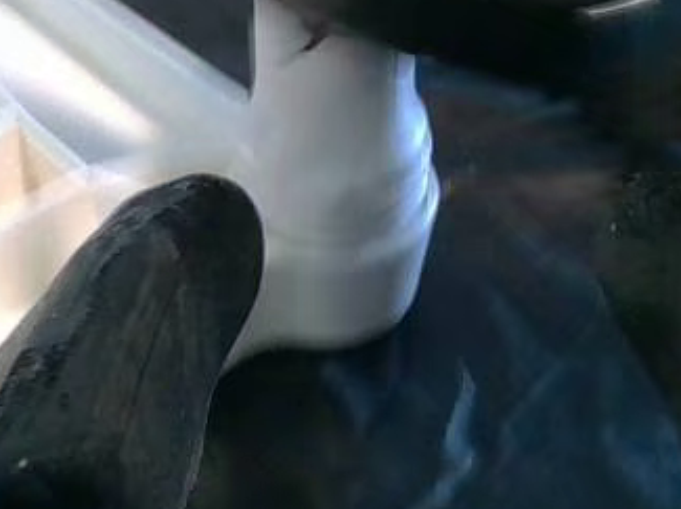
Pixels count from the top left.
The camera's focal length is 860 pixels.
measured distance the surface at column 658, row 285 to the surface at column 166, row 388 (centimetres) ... 4.8
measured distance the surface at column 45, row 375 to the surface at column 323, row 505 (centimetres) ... 12.7
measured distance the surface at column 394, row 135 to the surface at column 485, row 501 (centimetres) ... 7.9
